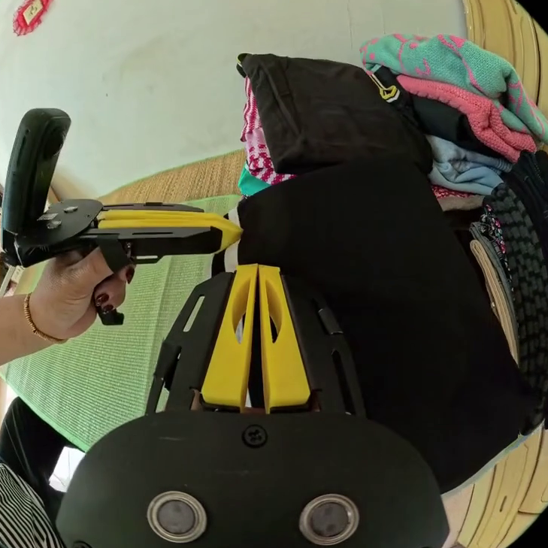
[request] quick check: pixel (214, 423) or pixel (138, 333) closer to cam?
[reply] pixel (214, 423)
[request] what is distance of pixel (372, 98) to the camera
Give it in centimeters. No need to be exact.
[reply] 27
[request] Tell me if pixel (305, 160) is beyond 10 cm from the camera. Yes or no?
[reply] Yes.
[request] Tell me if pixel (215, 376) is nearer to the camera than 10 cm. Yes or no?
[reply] Yes.
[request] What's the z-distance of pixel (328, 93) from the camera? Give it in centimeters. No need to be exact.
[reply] 27
